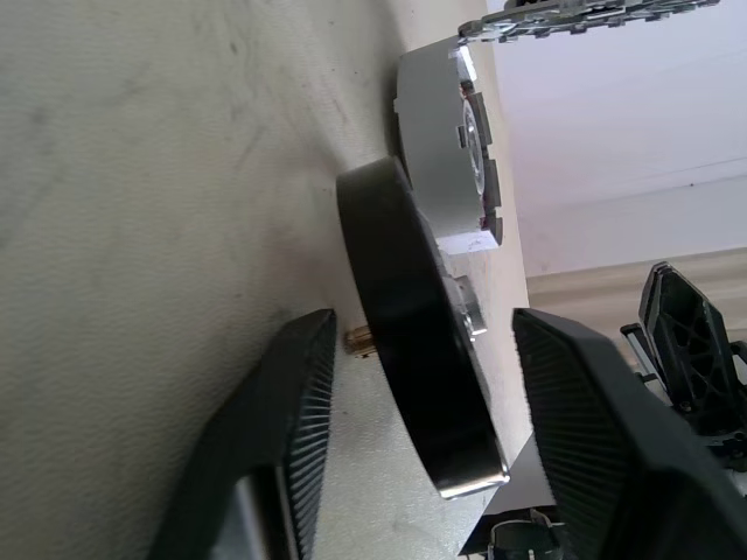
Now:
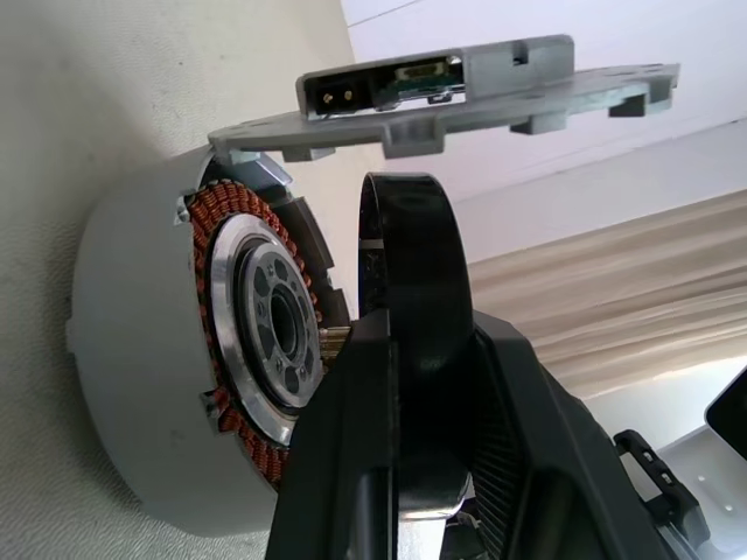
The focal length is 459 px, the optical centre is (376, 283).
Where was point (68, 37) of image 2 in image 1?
out of view
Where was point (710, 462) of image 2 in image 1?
out of view
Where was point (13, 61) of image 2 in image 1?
out of view
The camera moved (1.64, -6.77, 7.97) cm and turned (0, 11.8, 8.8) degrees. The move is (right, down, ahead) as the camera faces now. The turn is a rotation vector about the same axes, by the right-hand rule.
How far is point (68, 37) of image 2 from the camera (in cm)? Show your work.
In image 1: out of view, so can't triangulate
Depth ~ 10.9 cm
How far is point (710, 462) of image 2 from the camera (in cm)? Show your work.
In image 1: out of view, so can't triangulate
Depth ~ 18.4 cm
